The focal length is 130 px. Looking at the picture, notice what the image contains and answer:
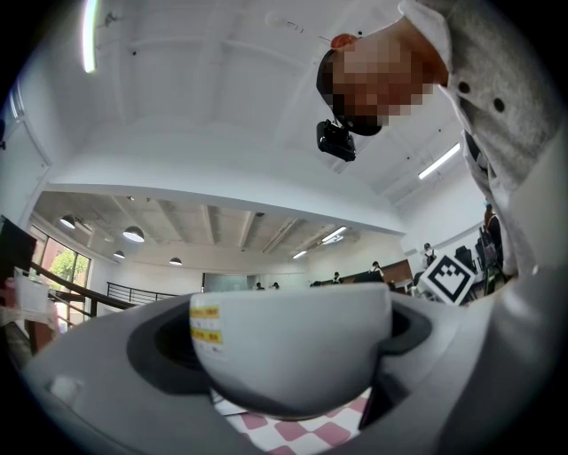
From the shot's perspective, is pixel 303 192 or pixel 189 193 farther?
pixel 303 192

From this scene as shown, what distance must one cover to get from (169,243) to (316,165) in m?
7.244

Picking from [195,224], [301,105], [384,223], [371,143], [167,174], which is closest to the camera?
[167,174]

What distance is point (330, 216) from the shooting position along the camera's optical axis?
7.256 ft

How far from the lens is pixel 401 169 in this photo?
2.941 meters

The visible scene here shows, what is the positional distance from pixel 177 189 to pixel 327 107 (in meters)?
2.709

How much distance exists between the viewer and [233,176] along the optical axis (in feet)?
5.713

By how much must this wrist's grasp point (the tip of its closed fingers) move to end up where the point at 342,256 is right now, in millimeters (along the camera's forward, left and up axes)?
(6168, -2795, -1382)

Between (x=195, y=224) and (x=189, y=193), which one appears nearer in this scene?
(x=189, y=193)

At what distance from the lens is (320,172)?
2680 mm

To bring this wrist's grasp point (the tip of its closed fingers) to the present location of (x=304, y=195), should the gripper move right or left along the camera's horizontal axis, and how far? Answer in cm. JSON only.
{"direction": "right", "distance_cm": 30.9}

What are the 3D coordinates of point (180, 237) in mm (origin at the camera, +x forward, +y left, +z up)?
(5161, 4737, -466)

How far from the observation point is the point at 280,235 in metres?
5.653

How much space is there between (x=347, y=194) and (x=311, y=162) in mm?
1066

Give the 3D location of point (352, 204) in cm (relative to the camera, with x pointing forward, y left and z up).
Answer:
(269.9, -145.1, 48.8)

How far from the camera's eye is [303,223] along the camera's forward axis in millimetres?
5233

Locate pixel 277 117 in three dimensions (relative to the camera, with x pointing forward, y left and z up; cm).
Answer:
(208.9, 15.1, 204.3)

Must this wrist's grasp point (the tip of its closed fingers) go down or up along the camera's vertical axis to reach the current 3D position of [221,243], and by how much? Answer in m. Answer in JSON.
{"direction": "down", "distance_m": 0.755}

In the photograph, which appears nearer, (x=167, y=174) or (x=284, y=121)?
(x=167, y=174)

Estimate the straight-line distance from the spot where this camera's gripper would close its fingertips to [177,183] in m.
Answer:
1.927

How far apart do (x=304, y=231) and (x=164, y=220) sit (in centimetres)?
571.5

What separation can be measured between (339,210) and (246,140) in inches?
84.52

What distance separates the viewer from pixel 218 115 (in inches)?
75.20

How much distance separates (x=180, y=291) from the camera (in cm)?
491.7

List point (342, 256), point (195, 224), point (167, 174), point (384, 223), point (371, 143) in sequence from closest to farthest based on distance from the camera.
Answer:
point (167, 174)
point (371, 143)
point (384, 223)
point (195, 224)
point (342, 256)

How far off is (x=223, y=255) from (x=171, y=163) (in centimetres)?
578.1

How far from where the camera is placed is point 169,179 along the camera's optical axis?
4.353 feet
